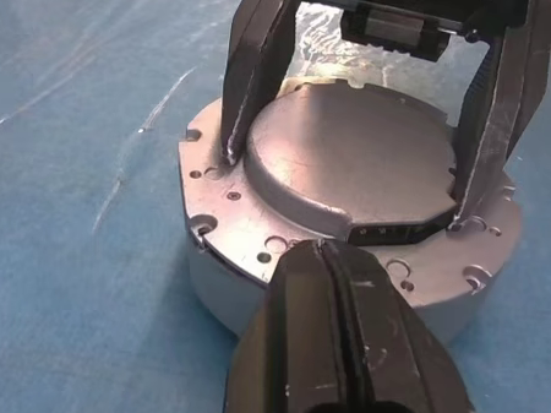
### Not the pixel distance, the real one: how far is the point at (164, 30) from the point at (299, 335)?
Straight line: 10.9 inches.

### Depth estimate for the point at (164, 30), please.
That's 11.9 inches.

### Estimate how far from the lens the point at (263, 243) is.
Estimated at 4.4 inches.

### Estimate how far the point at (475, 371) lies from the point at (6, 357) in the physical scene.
The distance is about 4.9 inches.

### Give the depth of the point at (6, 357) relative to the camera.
I'd estimate 4.9 inches.

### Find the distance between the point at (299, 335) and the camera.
It's 2.6 inches away.

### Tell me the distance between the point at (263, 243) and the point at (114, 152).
Roughly 4.4 inches.

